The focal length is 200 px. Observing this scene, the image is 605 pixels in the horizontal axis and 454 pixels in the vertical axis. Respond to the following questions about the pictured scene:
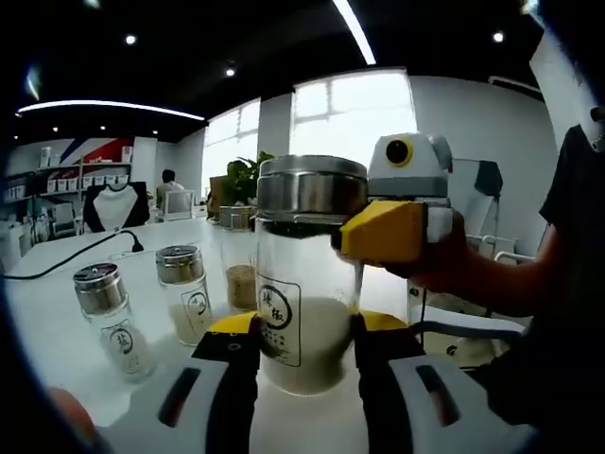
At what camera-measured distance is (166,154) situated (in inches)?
153.51

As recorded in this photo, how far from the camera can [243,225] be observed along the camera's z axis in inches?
7.82

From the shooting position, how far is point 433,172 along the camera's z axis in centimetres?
13.8

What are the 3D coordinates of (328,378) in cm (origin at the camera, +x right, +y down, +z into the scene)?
(1.0, 8.2, 8.5)

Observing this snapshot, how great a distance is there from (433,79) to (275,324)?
112.95 inches

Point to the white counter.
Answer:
(57, 321)

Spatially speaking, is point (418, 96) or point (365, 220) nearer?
point (365, 220)

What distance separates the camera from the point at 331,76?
220.6 cm

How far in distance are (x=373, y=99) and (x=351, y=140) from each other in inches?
25.77

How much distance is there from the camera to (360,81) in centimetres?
209.7

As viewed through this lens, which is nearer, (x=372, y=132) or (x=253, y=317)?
(x=253, y=317)

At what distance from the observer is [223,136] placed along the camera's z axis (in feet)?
11.144

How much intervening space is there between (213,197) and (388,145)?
1.054m

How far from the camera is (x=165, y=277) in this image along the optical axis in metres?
0.126

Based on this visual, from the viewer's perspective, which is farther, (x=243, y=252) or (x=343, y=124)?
(x=343, y=124)

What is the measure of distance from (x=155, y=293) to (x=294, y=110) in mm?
3000

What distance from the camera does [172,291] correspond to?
127 millimetres

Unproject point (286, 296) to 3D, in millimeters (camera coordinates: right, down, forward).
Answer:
(-9, 29, 78)
